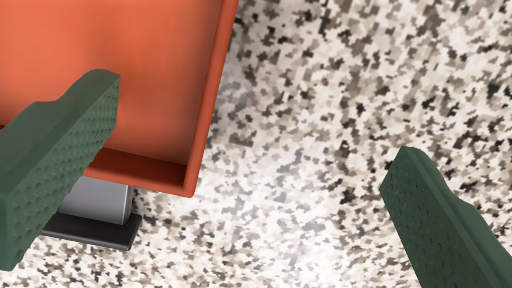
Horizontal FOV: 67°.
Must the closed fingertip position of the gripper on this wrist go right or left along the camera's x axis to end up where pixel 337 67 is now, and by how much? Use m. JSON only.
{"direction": "right", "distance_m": 0.036}

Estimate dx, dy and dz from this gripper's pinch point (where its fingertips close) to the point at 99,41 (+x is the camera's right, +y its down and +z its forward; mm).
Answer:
(-59, -35, -3)

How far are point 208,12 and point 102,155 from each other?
7.1 centimetres

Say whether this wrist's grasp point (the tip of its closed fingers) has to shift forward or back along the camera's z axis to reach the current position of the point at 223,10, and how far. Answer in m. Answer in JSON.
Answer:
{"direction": "back", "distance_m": 0.025}

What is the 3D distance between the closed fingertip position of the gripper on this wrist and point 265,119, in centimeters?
4.6

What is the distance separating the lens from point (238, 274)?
242mm

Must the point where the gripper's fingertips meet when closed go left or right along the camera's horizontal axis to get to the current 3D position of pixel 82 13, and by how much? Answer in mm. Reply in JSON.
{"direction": "left", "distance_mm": 63}

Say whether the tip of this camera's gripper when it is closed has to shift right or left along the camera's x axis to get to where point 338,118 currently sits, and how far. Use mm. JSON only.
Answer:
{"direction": "right", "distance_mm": 39}

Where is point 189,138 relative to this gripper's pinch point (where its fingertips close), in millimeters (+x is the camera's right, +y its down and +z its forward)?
(-29, 0, 16)

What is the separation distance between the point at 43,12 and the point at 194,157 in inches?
2.91

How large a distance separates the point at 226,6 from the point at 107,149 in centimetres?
8.1

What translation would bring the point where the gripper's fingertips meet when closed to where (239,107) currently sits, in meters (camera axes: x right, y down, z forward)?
(-0.009, -0.015, 0.042)

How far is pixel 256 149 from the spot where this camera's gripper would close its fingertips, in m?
0.053

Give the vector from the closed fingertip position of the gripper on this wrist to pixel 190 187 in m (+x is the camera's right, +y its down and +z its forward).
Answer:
(-0.027, 0.020, 0.006)

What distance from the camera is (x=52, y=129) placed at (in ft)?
0.317

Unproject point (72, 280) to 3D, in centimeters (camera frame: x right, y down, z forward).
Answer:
(-11.5, 8.5, 24.4)

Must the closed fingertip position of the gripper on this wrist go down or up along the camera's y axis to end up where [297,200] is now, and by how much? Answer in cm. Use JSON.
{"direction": "down", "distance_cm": 3.4}

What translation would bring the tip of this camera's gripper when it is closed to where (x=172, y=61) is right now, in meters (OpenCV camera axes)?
(-0.033, -0.028, 0.000)

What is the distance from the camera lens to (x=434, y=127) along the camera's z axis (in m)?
0.193

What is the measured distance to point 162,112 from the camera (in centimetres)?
15.7
